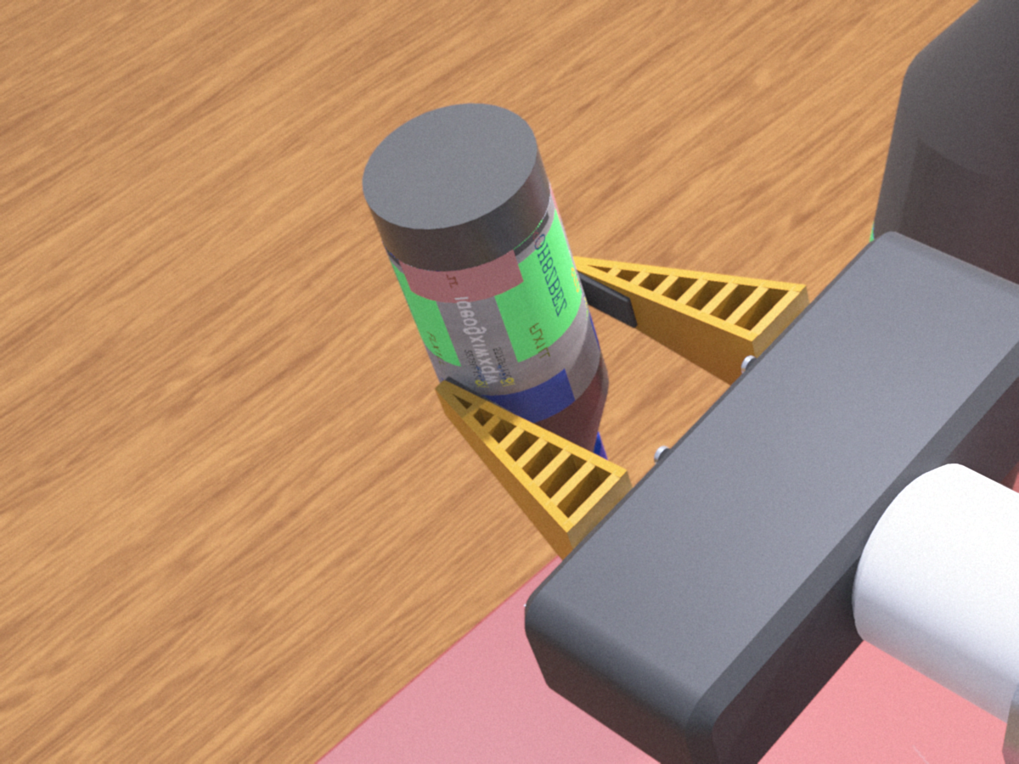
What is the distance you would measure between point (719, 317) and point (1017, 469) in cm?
42.3

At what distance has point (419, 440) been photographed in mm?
1889

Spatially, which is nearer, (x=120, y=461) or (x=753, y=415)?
(x=753, y=415)

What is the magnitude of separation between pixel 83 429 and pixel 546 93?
648 millimetres

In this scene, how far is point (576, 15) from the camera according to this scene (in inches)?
89.44

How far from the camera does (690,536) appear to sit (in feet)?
1.507

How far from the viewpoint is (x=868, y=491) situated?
45.6cm

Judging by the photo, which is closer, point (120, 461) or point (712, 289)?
point (712, 289)

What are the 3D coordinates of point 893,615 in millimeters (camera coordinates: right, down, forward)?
(86, 52, 443)

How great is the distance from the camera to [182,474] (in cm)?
186.3

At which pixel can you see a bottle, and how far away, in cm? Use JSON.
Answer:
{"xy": [489, 266], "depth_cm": 49.3}

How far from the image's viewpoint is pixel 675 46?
2.239m

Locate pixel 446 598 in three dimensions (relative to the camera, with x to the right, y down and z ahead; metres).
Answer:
(-0.057, 0.194, 1.777)

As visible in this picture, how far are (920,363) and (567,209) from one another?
161.3 centimetres

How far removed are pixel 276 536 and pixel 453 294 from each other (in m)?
1.345

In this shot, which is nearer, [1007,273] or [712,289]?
[712,289]

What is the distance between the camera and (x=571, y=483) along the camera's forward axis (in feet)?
1.600

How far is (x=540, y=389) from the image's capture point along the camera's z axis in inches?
20.79
